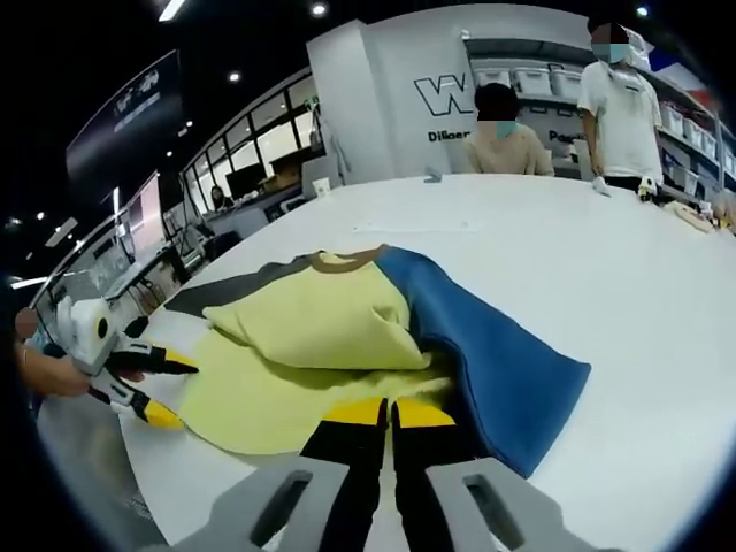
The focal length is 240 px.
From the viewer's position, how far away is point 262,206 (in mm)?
2006

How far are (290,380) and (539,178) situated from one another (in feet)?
3.028

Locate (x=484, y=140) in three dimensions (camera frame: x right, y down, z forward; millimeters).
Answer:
(492, -692, 921)

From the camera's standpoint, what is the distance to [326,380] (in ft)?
0.648

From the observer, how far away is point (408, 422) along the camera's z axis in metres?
0.085

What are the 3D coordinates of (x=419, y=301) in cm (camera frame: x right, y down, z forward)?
(3.9, 1.4, 24.0)

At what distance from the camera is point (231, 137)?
3.567 meters

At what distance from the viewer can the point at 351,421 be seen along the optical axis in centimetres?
8.4

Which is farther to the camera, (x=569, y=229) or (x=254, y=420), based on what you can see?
(x=569, y=229)

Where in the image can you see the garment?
(311, 322)

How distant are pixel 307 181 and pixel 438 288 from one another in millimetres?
2370

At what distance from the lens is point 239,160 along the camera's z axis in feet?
12.538

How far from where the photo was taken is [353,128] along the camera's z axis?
220.3 cm

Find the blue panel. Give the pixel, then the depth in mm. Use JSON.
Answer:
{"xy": [495, 368], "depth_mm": 168}

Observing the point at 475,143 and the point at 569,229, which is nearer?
the point at 569,229

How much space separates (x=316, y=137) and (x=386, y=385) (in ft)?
9.248

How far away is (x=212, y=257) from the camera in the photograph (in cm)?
222.2

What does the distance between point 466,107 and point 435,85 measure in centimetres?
40.6

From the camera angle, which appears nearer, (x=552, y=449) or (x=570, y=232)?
(x=552, y=449)
